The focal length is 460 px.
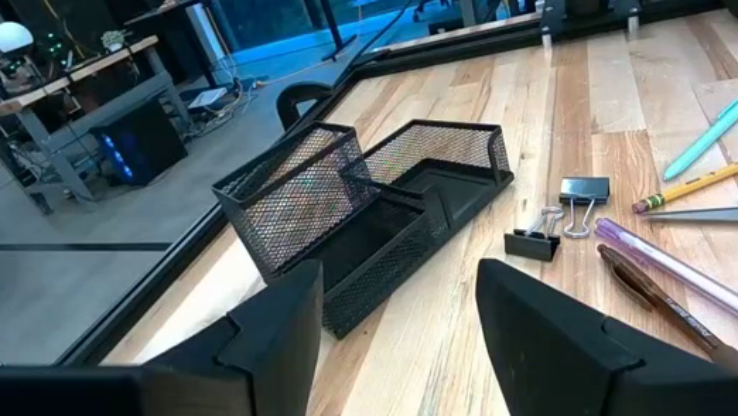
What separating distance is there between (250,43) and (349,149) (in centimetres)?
472.2

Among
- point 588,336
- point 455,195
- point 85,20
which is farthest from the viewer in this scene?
point 85,20

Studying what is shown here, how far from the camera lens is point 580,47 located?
0.61m

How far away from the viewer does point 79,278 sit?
240.4cm

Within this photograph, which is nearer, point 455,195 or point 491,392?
point 491,392

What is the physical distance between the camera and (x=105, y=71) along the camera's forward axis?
10.849 ft

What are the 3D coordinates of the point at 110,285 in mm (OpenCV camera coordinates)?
(-1279, 382, 2238)

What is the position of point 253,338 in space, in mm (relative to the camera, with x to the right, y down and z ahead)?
(-17, 19, 67)

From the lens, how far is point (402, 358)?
0.928ft

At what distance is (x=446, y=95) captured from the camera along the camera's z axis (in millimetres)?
621

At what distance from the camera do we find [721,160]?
0.34 metres

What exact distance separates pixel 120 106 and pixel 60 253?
115.6cm

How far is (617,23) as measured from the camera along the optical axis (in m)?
0.61

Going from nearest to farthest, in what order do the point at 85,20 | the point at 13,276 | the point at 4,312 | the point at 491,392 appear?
1. the point at 491,392
2. the point at 4,312
3. the point at 13,276
4. the point at 85,20

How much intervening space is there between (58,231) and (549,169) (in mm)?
3520

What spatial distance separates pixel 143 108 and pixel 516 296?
373.4cm

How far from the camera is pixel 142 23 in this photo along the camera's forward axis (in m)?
3.99

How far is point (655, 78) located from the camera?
47.8 centimetres

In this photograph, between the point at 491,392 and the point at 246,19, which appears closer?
the point at 491,392

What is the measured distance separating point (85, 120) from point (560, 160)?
3469 mm

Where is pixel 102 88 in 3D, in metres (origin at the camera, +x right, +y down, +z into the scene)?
(-1.942, -0.871, 3.269)

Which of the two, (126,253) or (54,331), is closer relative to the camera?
(54,331)

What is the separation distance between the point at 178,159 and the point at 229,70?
151.7 cm
